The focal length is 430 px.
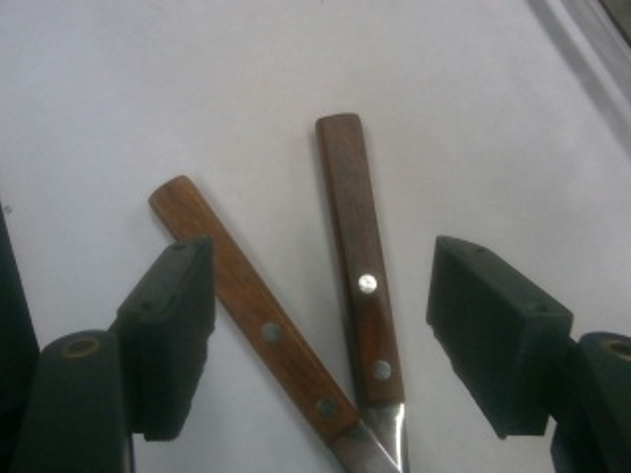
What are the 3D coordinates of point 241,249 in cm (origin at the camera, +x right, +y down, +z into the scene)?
(-2.6, 0.4, 14.9)

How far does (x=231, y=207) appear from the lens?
152 millimetres

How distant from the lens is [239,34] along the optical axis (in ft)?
0.556

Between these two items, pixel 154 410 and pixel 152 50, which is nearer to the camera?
pixel 154 410

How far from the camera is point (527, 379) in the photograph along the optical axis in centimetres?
7.1

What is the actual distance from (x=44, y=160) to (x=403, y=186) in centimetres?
13.2

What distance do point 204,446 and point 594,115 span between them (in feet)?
0.607

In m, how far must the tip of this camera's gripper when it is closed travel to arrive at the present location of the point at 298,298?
0.037

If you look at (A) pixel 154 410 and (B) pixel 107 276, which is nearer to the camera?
(A) pixel 154 410

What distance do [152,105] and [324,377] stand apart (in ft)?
0.383

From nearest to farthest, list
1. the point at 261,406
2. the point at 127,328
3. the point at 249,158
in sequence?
the point at 127,328, the point at 261,406, the point at 249,158

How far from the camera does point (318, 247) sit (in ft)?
0.495

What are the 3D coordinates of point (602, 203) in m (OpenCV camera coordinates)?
(0.103, -0.012, 0.163)

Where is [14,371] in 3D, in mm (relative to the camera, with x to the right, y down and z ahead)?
(-99, 44, 133)

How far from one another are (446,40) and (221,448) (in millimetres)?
172

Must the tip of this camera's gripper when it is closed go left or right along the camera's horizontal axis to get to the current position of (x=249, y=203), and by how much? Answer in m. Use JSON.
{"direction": "left", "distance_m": 0.024}

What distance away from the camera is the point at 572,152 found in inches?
6.57

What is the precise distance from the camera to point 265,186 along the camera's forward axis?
0.155m

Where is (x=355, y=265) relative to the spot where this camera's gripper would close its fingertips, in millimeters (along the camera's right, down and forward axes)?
(13, 3, 28)

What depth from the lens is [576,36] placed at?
0.180 m

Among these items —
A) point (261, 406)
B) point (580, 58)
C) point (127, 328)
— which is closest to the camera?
point (127, 328)

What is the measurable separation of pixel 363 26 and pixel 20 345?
173mm

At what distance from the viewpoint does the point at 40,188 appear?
0.148m

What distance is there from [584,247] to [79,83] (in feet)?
0.645

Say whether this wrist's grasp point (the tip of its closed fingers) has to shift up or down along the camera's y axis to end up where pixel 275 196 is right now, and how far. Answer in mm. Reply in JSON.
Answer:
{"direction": "up", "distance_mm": 21}

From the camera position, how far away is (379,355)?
0.440ft

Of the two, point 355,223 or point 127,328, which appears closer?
point 127,328
